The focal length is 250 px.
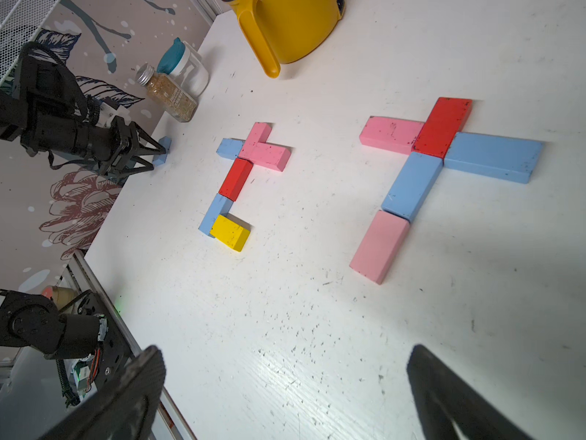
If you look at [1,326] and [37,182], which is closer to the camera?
[1,326]

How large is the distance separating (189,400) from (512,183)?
15.51 inches

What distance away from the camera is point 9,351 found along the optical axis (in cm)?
56.8

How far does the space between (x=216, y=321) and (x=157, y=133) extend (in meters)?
0.510

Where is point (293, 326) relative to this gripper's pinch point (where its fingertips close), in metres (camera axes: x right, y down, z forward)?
(0.003, 0.055, 0.166)

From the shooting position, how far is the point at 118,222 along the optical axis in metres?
0.560

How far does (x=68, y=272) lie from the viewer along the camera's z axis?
603mm

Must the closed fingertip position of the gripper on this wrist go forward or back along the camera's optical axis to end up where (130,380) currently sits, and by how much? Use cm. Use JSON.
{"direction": "back", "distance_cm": 2.0}

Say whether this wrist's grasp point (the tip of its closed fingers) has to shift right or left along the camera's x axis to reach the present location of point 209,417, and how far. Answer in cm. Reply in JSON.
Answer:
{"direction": "left", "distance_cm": 9.1}

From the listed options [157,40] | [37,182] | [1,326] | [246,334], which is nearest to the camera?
[246,334]

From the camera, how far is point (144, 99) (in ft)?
2.166

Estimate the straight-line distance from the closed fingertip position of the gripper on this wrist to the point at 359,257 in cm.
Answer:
15.6

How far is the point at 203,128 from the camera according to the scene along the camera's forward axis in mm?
506

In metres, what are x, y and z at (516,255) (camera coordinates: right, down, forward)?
(0.169, 0.025, 0.193)

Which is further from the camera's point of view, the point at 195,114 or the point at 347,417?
the point at 195,114

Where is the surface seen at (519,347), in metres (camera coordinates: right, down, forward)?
(0.156, 0.082, 0.176)

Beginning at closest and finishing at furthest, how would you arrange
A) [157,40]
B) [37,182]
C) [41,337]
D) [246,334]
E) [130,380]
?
1. [130,380]
2. [246,334]
3. [41,337]
4. [37,182]
5. [157,40]

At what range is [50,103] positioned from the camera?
1.236ft

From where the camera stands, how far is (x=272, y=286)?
292mm

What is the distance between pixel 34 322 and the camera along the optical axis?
339 millimetres

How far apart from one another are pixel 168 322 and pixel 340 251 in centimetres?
27.7

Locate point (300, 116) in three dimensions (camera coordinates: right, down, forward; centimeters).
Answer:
(1.1, -14.5, 36.8)

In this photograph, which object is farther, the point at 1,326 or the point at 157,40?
the point at 157,40

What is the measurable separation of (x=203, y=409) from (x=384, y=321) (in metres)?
0.226

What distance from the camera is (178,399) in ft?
0.996

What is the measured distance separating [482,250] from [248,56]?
525mm

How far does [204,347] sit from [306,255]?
17.2cm
